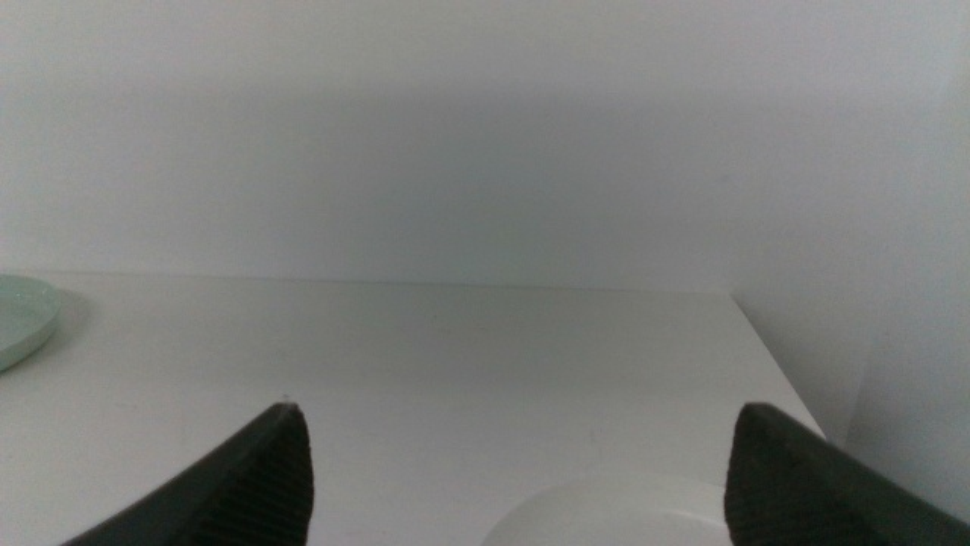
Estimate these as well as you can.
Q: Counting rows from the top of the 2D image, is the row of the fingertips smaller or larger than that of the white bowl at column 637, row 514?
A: smaller
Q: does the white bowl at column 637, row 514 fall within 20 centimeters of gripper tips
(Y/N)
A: N
